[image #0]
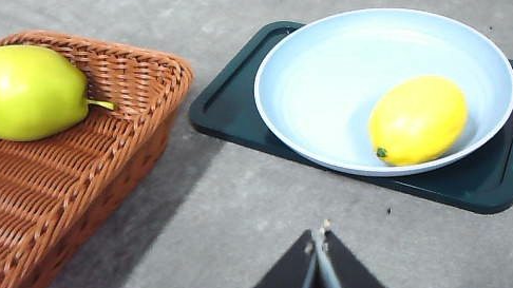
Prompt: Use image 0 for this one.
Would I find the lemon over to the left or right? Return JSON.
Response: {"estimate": "right"}

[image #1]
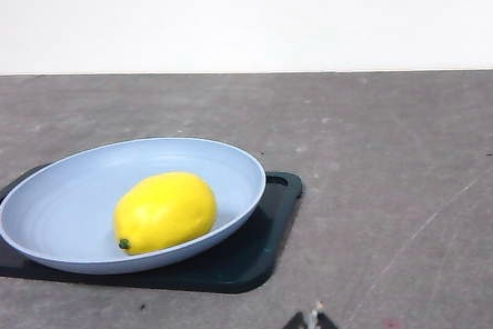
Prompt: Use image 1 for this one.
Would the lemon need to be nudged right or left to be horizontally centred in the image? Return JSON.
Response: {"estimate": "right"}

